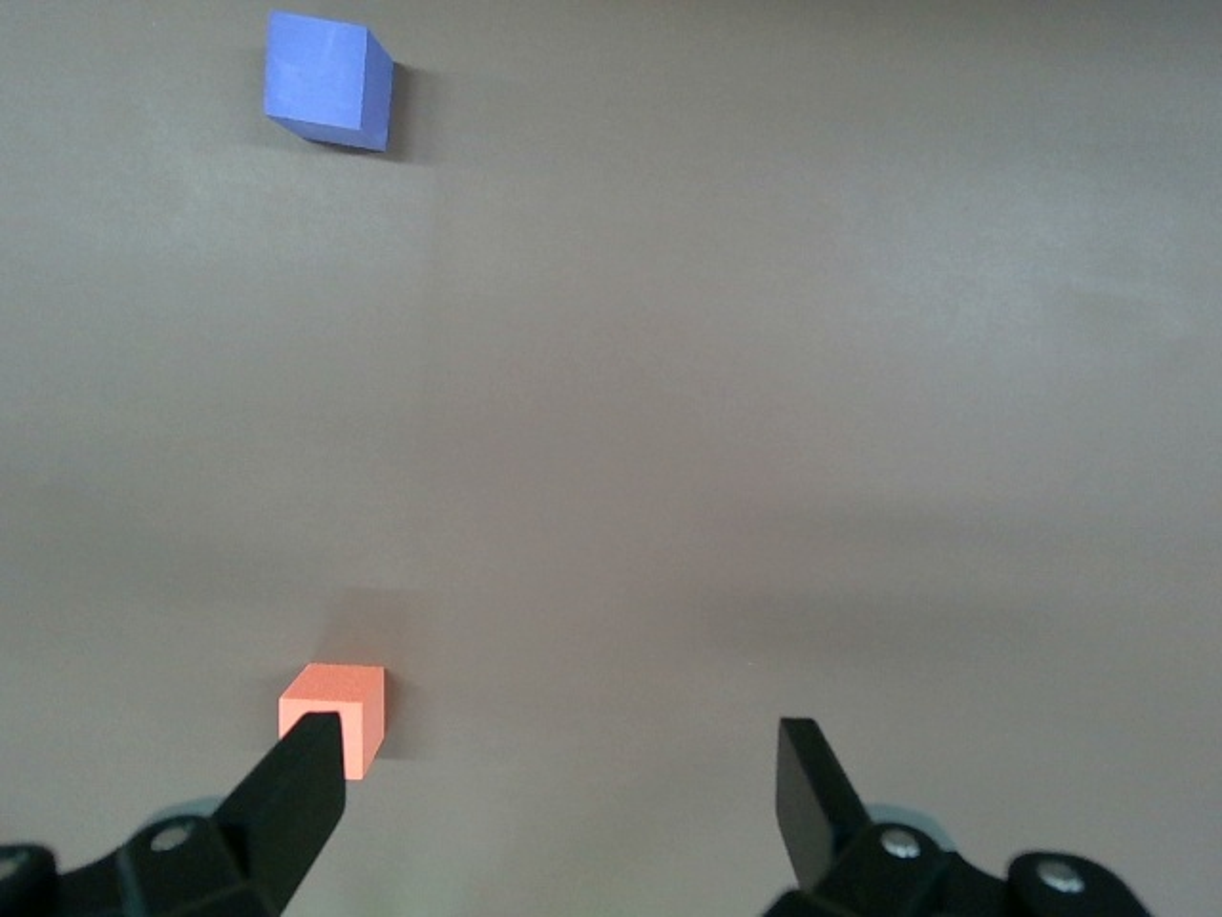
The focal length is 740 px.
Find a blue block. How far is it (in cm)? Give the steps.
Pixel: (329, 67)
Edges: (266, 71), (391, 91)
Size in pixels = √((391 − 266)² + (91 − 71)²) = 127 px
Actual size ≈ 7.7 cm
Depth = focal length × actual size ÷ size in pixels = 740 × 7.7 ÷ 127 = 44.9 cm
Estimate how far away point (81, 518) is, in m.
0.559
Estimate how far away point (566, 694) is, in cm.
60.2
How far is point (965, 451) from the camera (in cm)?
57.7
